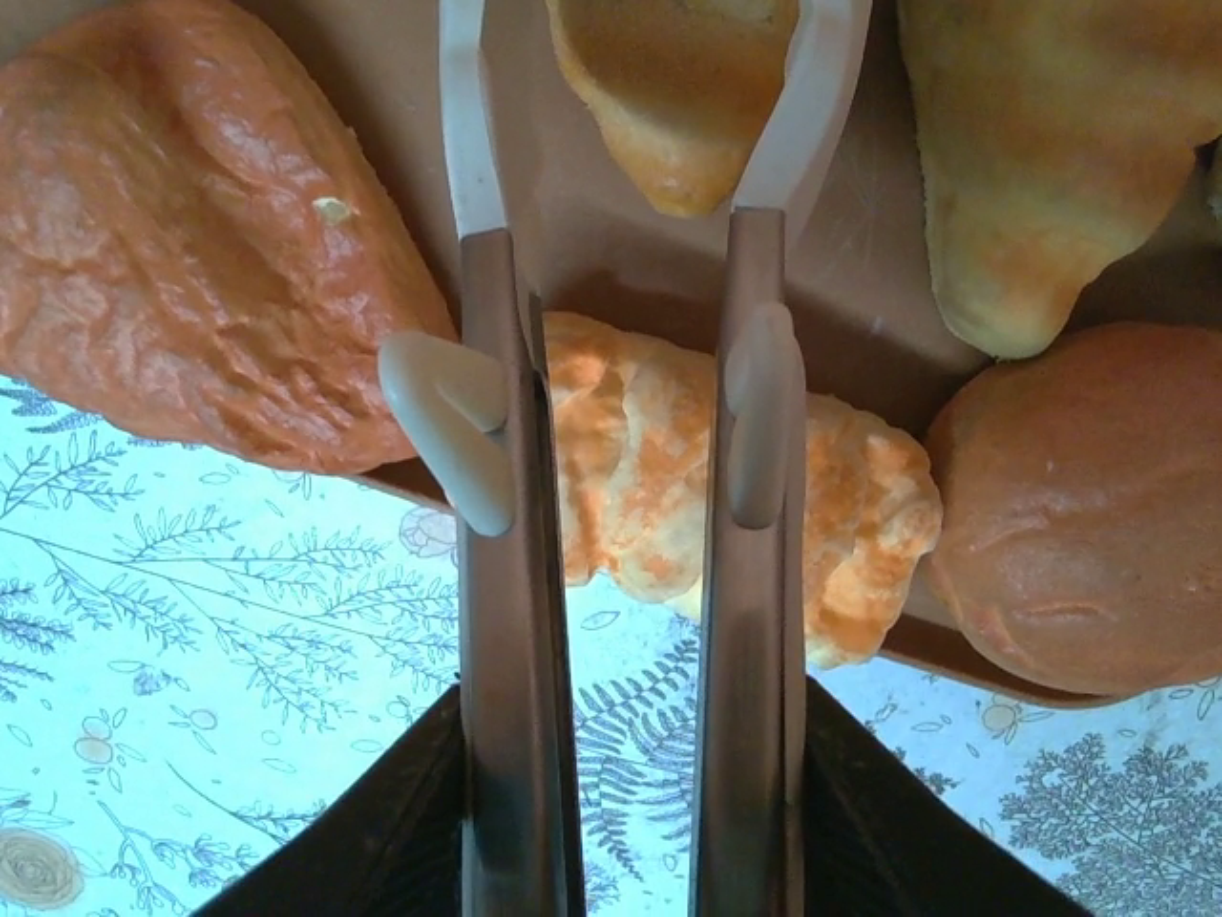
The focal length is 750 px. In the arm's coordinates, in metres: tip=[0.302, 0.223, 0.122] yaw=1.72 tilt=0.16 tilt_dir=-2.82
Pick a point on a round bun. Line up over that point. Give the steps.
Round bun: at (1089, 516)
Where the gripper would land: (634, 526)
Gap right in the image ~ 0.095 m
Gap up in the image ~ 0.001 m
Image right, in the arm's axes = (cos(yaw), sin(yaw)) = (cos(1.72), sin(1.72)) = (-0.149, 0.989)
Image up, in the arm's axes = (-sin(yaw), cos(yaw)) = (-0.989, -0.149)
Move = gap right * image right + gap up * image up = 0.095 * (-0.149, 0.989) + 0.001 * (-0.989, -0.149) = (-0.015, 0.094) m
Goal = tip + move = (0.302, 0.223) + (-0.015, 0.094) = (0.287, 0.317) m
Length of the move = sqrt((-0.015)**2 + 0.094**2) = 0.095 m
Already lined up (within 0.02 m)? 0.095 >= 0.02, so no
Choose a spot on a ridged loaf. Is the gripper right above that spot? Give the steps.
Ridged loaf: at (631, 476)
Where the gripper would land: (634, 526)
Gap right in the image ~ -0.001 m
Gap up in the image ~ 0.011 m
Image right, in the arm's axes = (cos(yaw), sin(yaw)) = (cos(1.72), sin(1.72)) = (-0.149, 0.989)
Image up, in the arm's axes = (-sin(yaw), cos(yaw)) = (-0.989, -0.149)
Move = gap right * image right + gap up * image up = -0.001 * (-0.149, 0.989) + 0.011 * (-0.989, -0.149) = (-0.011, -0.003) m
Goal = tip + move = (0.302, 0.223) + (-0.011, -0.003) = (0.291, 0.220) m
Length of the move = sqrt((-0.011)**2 + (-0.003)**2) = 0.011 m
Lined up (within 0.02 m)? 0.011 < 0.02, so yes
